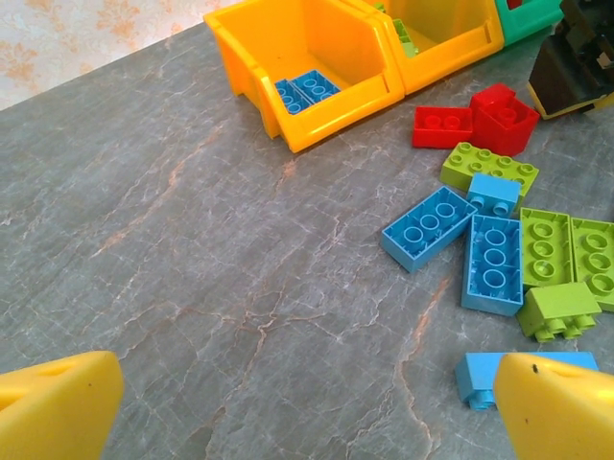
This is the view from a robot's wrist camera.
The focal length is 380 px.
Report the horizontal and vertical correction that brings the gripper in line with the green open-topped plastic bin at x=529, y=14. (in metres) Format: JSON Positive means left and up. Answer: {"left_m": -0.217, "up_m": 0.103}
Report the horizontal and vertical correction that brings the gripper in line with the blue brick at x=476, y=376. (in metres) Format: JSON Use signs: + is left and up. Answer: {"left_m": -0.089, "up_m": -0.082}
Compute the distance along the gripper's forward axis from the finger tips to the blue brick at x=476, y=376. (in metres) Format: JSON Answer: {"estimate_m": 0.076}
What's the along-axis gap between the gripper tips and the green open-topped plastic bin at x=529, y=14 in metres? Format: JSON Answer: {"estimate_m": 0.360}
